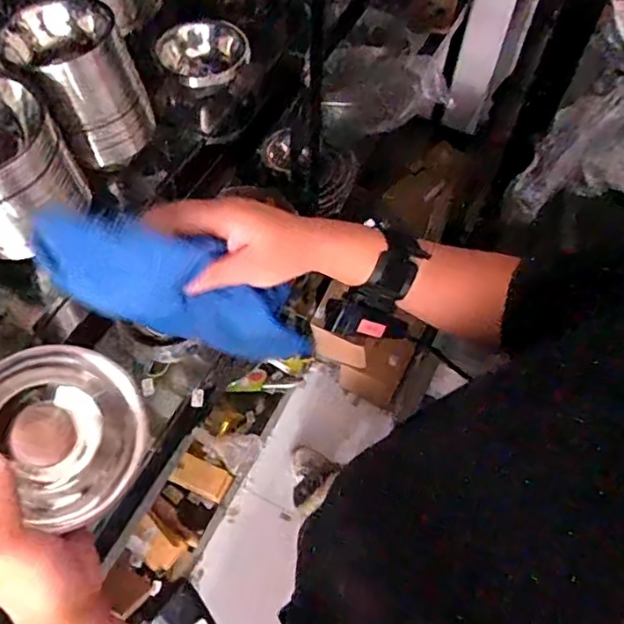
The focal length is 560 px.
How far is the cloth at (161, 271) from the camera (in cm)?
43.8
